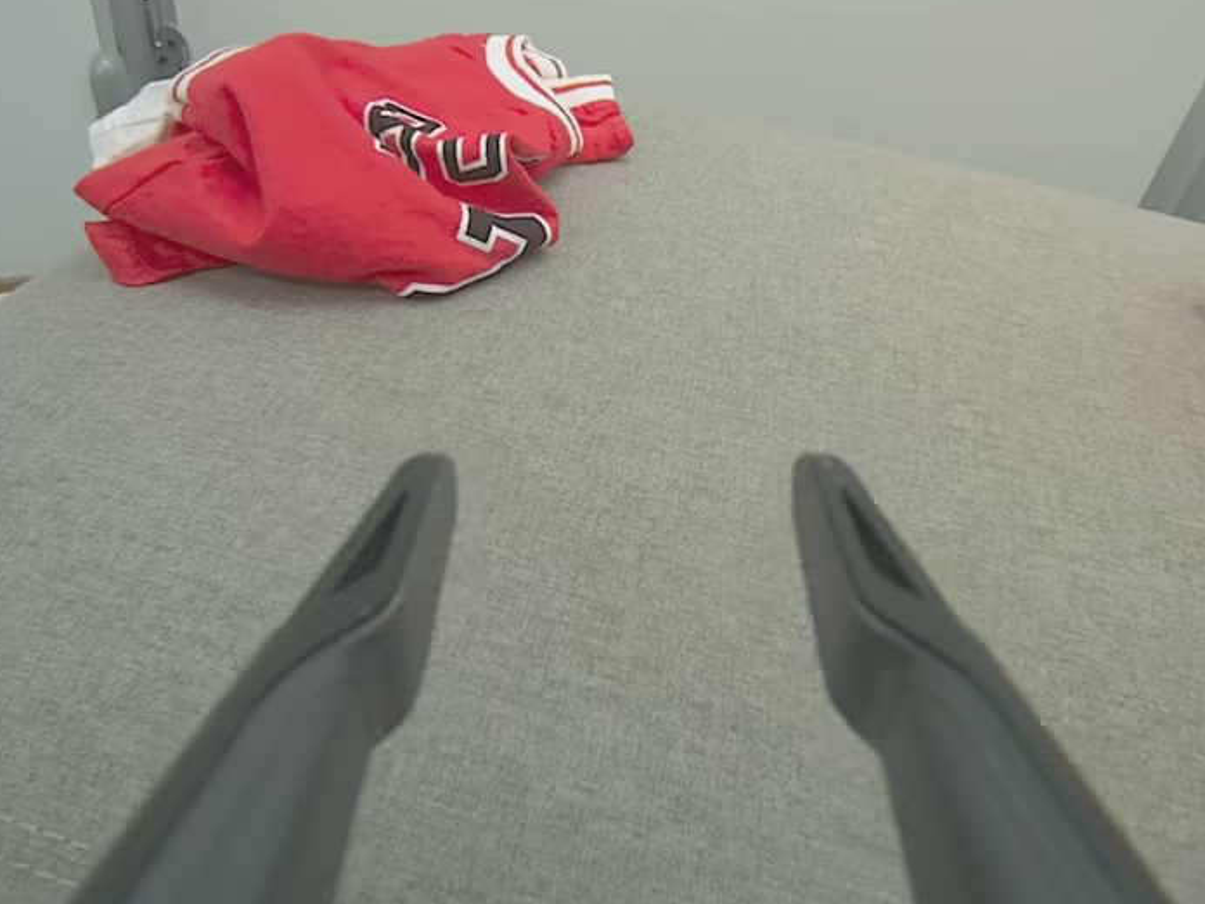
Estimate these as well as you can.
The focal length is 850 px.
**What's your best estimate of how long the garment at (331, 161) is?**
17.8 centimetres

